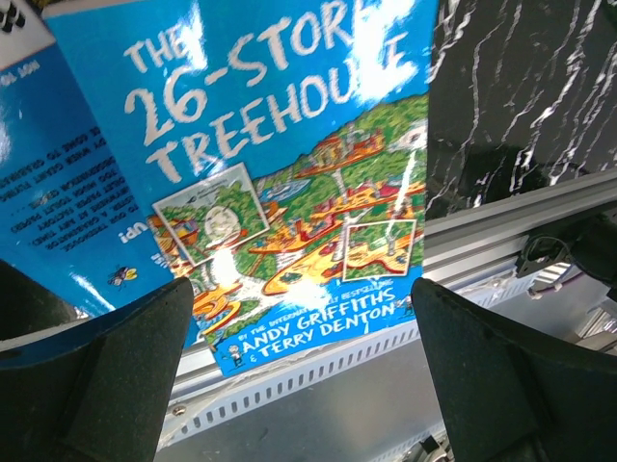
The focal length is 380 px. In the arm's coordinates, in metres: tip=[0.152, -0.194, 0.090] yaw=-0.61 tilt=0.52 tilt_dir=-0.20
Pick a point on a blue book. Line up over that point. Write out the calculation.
Blue book: at (262, 124)
Going straight down, the gripper lands at: (269, 232)
Offset right in the image ≈ 0.000 m
Offset up in the image ≈ 0.052 m
Image right, in the arm's axes = (cos(yaw), sin(yaw)) = (cos(-0.61), sin(-0.61)) = (0.820, -0.573)
Image up, in the arm's axes = (-sin(yaw), cos(yaw)) = (0.573, 0.820)
Move = offset right × image right + offset up × image up = 0.000 × (0.820, -0.573) + 0.052 × (0.573, 0.820) = (0.030, 0.043) m
New position = tip + move = (0.152, -0.194) + (0.030, 0.043) = (0.182, -0.151) m
Length of the move = √(0.030² + 0.043²) = 0.052 m
Lined up already (within 0.02 m)? 0.052 ≥ 0.02, so no
